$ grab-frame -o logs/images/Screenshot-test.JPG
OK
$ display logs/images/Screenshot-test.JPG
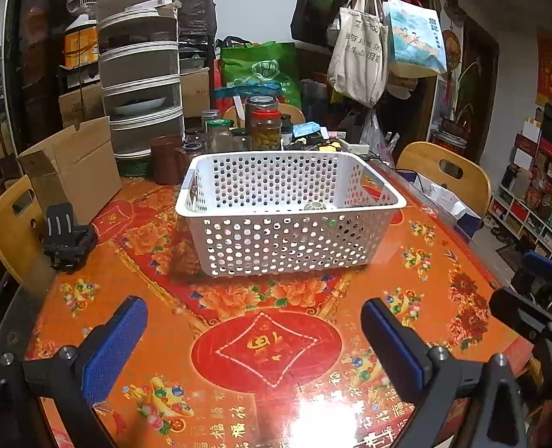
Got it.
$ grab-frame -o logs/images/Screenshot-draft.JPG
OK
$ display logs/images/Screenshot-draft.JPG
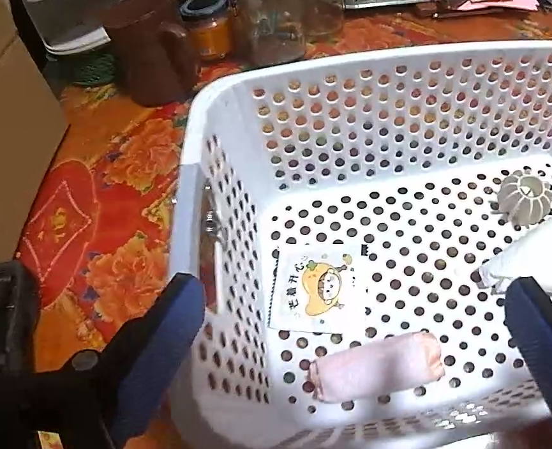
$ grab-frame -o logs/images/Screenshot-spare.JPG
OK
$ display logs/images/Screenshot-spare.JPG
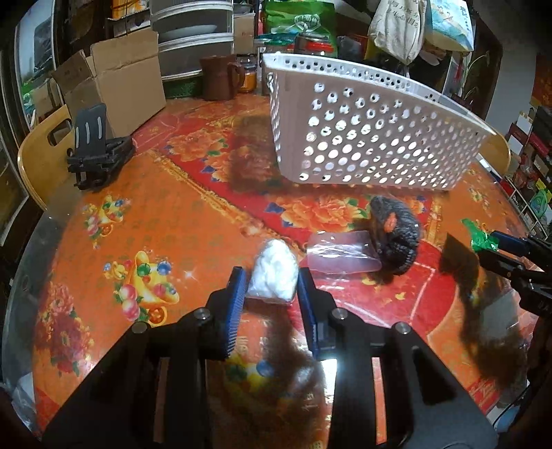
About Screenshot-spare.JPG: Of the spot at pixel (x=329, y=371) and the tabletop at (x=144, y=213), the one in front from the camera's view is the spot at pixel (x=329, y=371).
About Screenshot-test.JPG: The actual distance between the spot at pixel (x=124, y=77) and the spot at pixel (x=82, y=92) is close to 0.570 metres.
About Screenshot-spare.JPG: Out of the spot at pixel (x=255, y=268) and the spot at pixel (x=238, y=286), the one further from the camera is the spot at pixel (x=255, y=268).
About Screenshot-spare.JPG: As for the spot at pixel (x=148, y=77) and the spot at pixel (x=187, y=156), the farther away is the spot at pixel (x=148, y=77).
